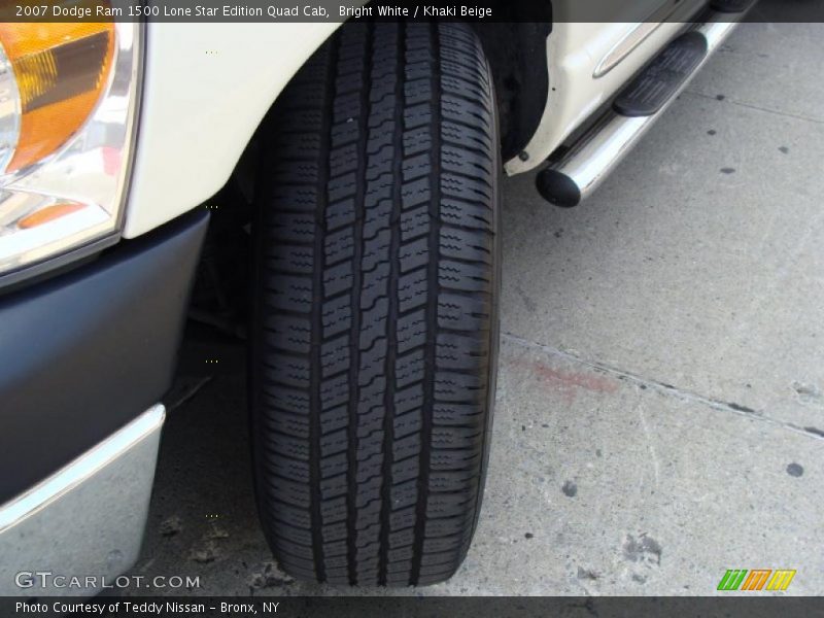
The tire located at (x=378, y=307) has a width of 0.29 m.
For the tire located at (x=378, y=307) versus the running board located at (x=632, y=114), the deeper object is the running board.
